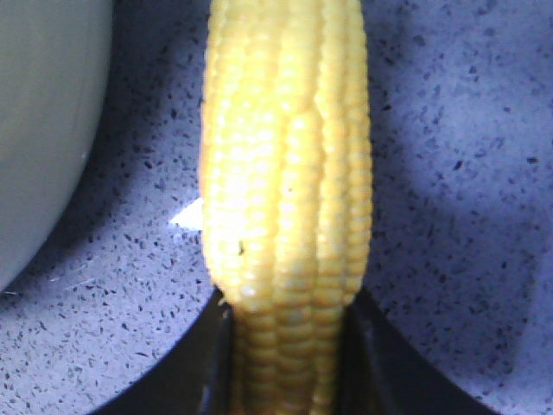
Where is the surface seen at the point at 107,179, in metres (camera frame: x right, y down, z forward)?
(-0.060, -0.007, 0.149)

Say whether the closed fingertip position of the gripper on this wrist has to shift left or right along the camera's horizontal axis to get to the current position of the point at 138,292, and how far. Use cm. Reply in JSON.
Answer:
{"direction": "left", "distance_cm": 5.1}

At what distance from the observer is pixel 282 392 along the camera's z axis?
0.090 metres

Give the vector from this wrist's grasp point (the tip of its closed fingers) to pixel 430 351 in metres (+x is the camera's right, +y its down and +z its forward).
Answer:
(0.047, 0.017, 0.018)

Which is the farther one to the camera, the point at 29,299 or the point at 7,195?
the point at 29,299

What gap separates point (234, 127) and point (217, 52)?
0.061 feet

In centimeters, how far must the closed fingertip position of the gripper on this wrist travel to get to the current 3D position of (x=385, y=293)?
3.8

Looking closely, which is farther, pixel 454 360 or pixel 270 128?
pixel 454 360

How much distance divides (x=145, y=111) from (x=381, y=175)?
0.081m

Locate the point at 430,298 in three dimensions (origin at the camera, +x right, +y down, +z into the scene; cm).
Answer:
(4.7, 3.2, 13.4)

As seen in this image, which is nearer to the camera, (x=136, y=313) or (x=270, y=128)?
(x=270, y=128)

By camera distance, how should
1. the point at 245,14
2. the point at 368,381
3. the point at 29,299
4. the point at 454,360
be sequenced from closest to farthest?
the point at 368,381 → the point at 245,14 → the point at 454,360 → the point at 29,299

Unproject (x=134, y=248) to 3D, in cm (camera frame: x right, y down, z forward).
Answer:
(-5.1, 1.8, 15.0)

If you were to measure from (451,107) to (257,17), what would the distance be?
0.067m

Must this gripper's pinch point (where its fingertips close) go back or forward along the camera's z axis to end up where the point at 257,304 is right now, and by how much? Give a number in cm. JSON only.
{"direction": "back", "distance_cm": 2.8}

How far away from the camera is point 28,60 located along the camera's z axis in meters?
0.106

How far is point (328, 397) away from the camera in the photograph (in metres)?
0.066

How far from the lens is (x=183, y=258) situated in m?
0.147

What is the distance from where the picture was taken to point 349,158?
0.092 metres

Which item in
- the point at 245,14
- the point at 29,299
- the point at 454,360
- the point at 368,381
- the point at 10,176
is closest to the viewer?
the point at 368,381

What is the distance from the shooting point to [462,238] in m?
0.130

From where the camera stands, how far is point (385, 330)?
82 mm

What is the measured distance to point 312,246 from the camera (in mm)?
89

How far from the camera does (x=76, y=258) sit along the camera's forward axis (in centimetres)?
15.5

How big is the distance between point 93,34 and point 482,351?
0.148 metres

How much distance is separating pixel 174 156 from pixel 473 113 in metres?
0.095

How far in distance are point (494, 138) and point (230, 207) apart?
0.083 m
